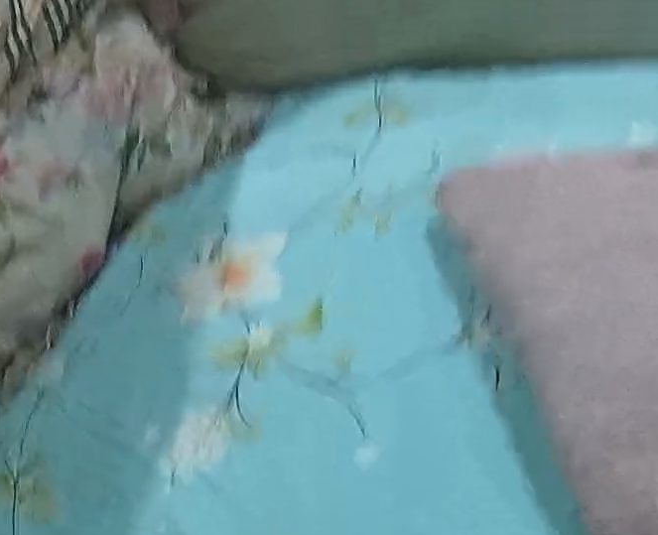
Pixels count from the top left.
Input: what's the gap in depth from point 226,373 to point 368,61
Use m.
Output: 0.236m
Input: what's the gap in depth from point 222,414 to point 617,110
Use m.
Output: 0.122m
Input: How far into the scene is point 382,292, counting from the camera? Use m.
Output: 0.404m
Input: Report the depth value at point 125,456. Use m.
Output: 0.366m
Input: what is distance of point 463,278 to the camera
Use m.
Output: 0.393m
